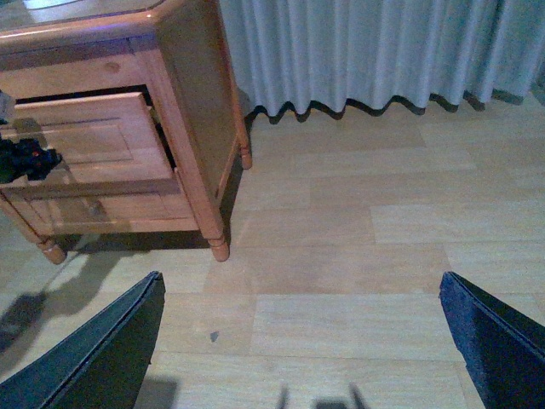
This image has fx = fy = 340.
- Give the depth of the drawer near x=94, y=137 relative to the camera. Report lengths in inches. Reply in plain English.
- The photo places the drawer near x=94, y=137 at a depth of 20.3 inches.
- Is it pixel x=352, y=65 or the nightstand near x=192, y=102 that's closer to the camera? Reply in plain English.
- Checking pixel x=352, y=65 against the nightstand near x=192, y=102, the one with less depth is the nightstand near x=192, y=102.
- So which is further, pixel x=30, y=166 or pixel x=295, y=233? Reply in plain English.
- Between pixel x=30, y=166 and pixel x=295, y=233, the greater distance from the camera belongs to pixel x=295, y=233.
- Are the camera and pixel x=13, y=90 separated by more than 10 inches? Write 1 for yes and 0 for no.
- 1
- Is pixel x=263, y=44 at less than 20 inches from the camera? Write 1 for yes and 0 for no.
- 0
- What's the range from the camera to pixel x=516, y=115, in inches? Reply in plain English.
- The range from the camera to pixel x=516, y=115 is 41.6 inches.
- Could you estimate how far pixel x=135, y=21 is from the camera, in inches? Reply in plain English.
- Measured from the camera, pixel x=135, y=21 is 15.9 inches away.
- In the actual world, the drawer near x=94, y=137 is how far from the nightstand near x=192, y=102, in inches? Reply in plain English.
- The real-world distance between the drawer near x=94, y=137 and the nightstand near x=192, y=102 is approximately 6.2 inches.
